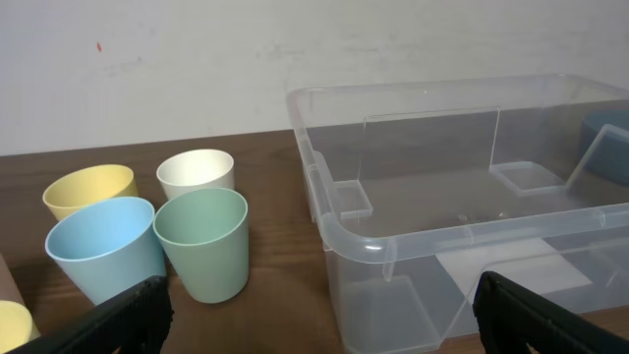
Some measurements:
- Counting sideways only, which of the yellow cup at <101, 182> or the pale green cup at <200, 222> sits farther from the left side of the frame?
- The pale green cup
- If the pale green cup at <200, 222> and the yellow cup at <101, 182> got mixed up and traded places, where would the yellow cup at <101, 182> sit relative to the pale green cup at <200, 222> afterward, left or right?
- Right
- Of two statements, 'the container at <459, 191> is left of the centre' and 'the container at <459, 191> is right of the centre', which is false, the second or the first?
- The first
